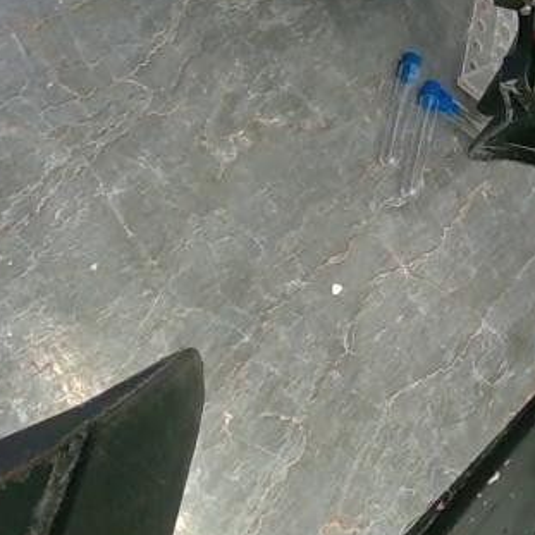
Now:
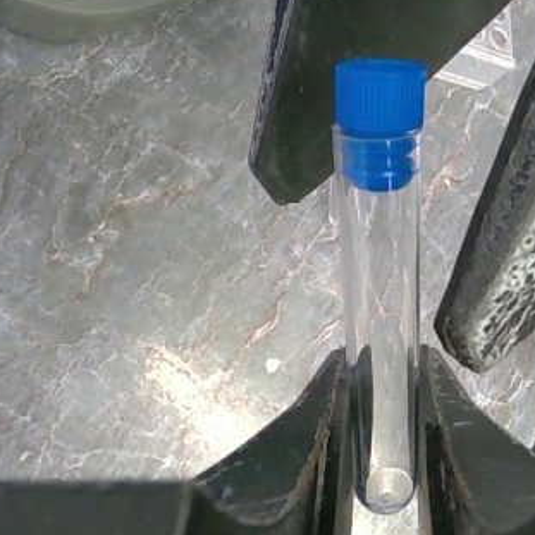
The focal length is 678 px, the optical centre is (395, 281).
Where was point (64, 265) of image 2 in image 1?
[208, 152]
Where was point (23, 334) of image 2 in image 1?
[167, 195]
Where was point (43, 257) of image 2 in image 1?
[195, 140]
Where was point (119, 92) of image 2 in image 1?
[275, 35]
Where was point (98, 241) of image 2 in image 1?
[236, 143]
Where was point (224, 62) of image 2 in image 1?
[351, 42]
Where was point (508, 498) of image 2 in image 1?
on the gripper
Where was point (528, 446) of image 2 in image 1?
[502, 425]
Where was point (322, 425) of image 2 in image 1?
on the gripper
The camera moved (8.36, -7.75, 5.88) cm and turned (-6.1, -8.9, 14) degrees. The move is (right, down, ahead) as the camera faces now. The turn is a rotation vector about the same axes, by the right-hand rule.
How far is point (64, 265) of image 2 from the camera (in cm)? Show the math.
Same point in image 1: (208, 152)
Lens distortion: small
Without the rotation = (208, 152) rotated by (6.1, 8.9, -14) degrees = (280, 118)
Shift in x = 280 − 64 = 216 px
Pixels from centre = 280 − 395 = -115 px
Depth = (focal length × move right − pixels from centre × move ahead) ÷ shift = (678 × 8.36 − (-115) × 5.88) ÷ 216 = (5668.08 − (-676.2)) ÷ 216 = 6344.28 ÷ 216 = 29.4 cm
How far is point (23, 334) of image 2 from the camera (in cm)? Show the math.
Same point in image 1: (167, 195)
Lens distortion: small
Without the rotation = (167, 195) rotated by (6.1, 8.9, -14) degrees = (254, 170)
Shift in x = 254 − 23 = 231 px
Pixels from centre = 254 − 395 = -141 px
Depth = (focal length × move right − pixels from centre × move ahead) ÷ shift = (678 × 8.36 − (-141) × 5.88) ÷ 231 = (5668.08 − (-829.08)) ÷ 231 = 6497.16 ÷ 231 = 28.1 cm
